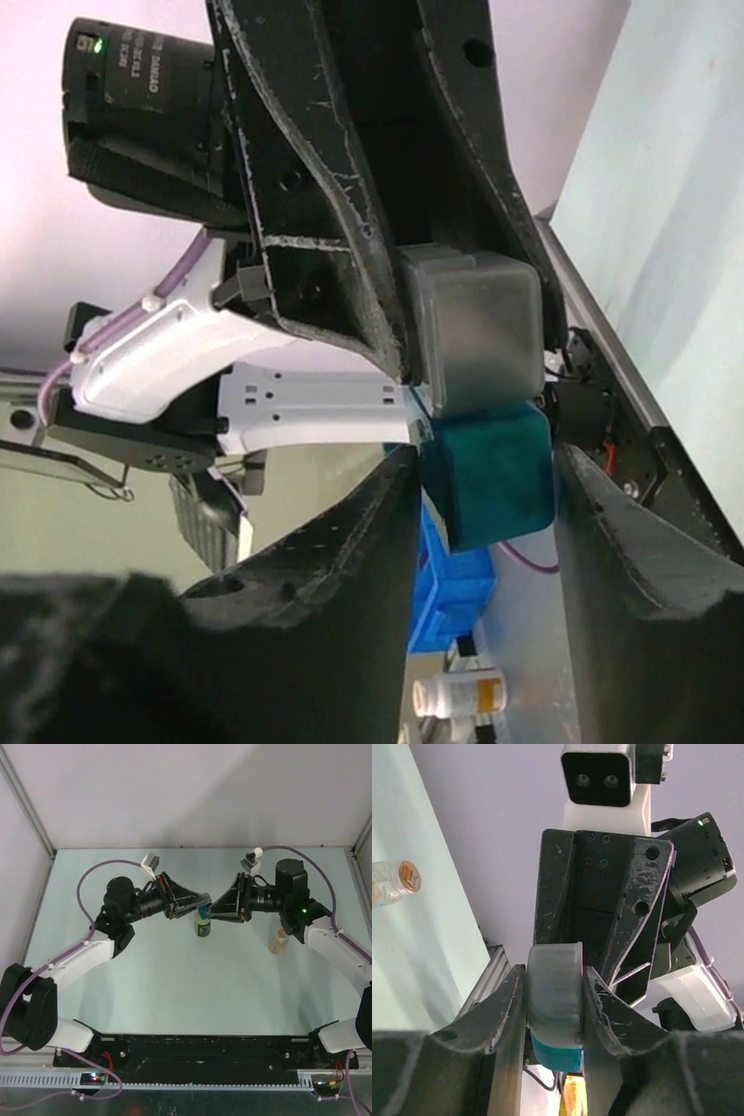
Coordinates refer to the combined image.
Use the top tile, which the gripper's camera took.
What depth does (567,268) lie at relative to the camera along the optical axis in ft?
2.303

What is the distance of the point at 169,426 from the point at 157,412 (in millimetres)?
31

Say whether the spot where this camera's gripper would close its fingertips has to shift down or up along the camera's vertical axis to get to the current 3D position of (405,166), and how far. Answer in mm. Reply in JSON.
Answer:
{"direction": "up", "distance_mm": 74}

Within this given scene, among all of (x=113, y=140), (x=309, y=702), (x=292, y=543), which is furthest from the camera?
(x=113, y=140)

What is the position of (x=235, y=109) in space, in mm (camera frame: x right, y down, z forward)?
(-34, -67, 177)

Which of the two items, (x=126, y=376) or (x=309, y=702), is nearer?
(x=309, y=702)

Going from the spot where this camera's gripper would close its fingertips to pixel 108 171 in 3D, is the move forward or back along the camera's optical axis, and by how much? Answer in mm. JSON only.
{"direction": "forward", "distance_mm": 117}

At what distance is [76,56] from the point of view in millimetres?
242

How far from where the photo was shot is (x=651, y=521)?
0.296 feet

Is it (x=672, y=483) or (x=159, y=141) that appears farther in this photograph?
(x=672, y=483)

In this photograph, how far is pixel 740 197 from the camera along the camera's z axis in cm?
44.0

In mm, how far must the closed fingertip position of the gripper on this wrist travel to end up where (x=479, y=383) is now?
30

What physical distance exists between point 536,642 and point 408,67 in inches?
27.09

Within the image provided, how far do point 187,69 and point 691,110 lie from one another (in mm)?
421

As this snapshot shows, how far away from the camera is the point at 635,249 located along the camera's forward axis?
57.1cm

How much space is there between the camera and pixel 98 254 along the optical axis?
78.7 centimetres

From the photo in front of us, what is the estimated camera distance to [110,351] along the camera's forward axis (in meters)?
0.437

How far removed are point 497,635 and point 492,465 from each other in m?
0.788

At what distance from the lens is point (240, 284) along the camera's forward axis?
318 millimetres

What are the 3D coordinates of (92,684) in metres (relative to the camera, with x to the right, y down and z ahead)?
(-0.014, 0.016, 0.038)

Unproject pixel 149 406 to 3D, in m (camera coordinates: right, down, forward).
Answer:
(-0.143, 0.023, 0.471)

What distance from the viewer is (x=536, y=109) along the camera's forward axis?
2.340 feet

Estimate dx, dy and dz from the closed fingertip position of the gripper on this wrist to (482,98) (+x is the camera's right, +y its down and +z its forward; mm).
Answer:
(0, -83, 9)

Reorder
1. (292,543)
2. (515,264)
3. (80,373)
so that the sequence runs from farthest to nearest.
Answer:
(80,373), (515,264), (292,543)

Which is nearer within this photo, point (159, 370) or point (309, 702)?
point (309, 702)

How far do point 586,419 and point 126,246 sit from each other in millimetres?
531
